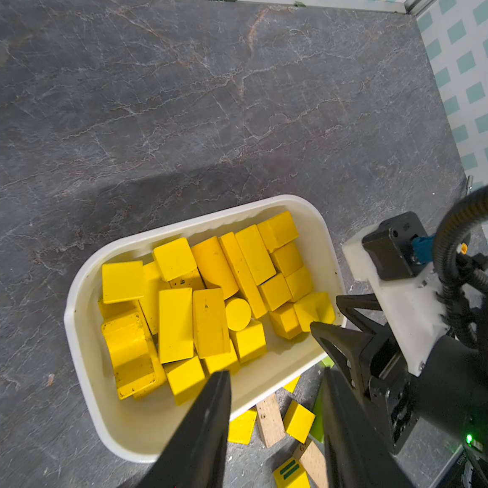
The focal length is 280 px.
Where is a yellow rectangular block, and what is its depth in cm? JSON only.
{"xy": [176, 345], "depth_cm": 25.8}
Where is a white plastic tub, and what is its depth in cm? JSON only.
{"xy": [134, 425], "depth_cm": 22.9}
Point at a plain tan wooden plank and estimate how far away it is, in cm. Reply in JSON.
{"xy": [269, 417], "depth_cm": 30.9}
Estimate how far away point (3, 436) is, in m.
0.22
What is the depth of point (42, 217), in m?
0.25
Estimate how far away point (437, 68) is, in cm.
60.9
